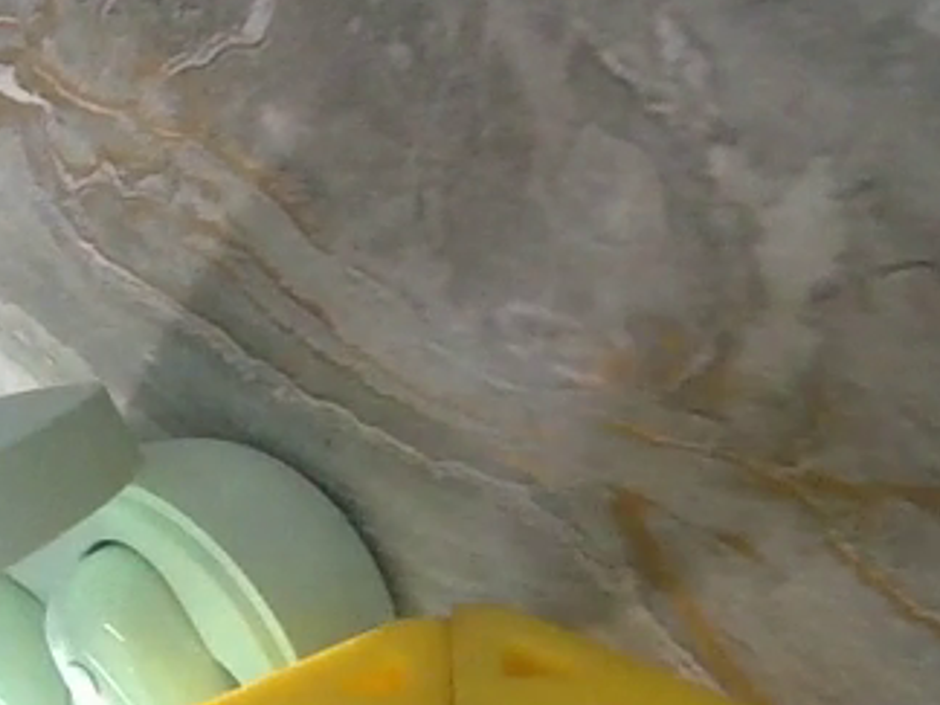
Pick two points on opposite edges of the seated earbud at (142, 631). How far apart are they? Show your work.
Physical size ~ 1.2 cm
Edge pixels: (76, 678), (181, 605)
Apparent size = sqrt((181 - 76)**2 + (678 - 605)**2) = 128 px
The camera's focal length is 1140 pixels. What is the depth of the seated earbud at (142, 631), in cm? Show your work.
Depth = focal length * physical size / apparent size = 1140 * 1.2 / 128 = 10.7 cm
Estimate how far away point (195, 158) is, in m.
0.107
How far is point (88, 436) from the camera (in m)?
0.093
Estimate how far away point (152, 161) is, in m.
0.111
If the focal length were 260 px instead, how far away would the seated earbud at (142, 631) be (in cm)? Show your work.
Depth = focal length * physical size / apparent size = 260 * 1.2 / 128 = 2.4 cm
